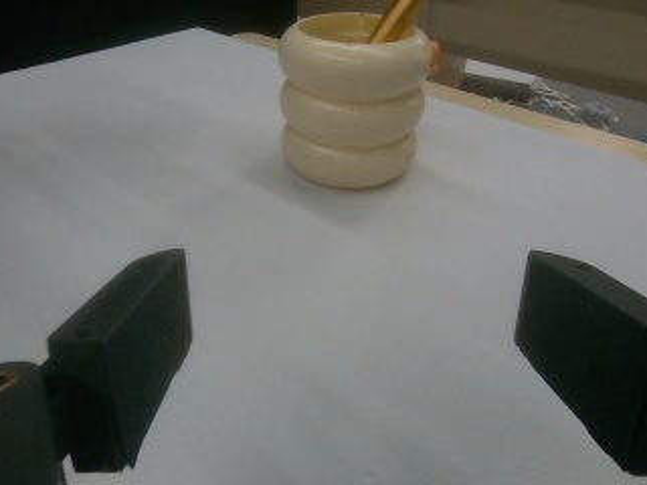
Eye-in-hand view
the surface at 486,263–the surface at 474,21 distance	1605 mm.
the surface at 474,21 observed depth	1578 mm.
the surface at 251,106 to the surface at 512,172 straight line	243 mm.
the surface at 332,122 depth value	281 mm.
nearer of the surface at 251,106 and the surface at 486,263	The surface at 486,263.
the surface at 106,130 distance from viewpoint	375 mm.
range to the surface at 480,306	237 mm.
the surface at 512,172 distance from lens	344 mm.
